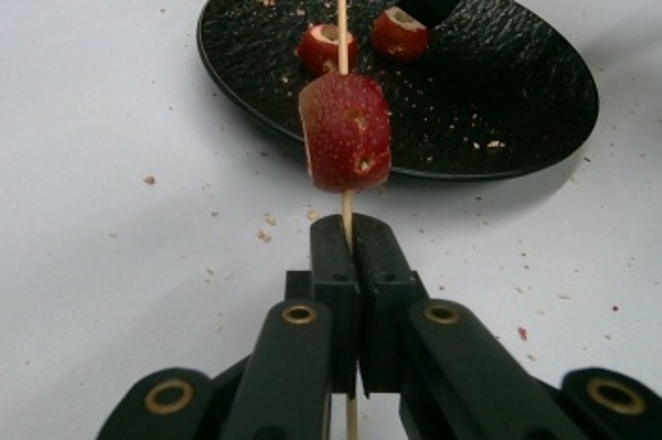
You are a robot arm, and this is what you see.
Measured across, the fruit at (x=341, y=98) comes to 1.8 cm.
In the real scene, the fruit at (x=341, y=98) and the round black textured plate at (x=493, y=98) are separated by 16.6 cm, point to point.
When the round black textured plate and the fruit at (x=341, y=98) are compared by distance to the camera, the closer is the fruit.
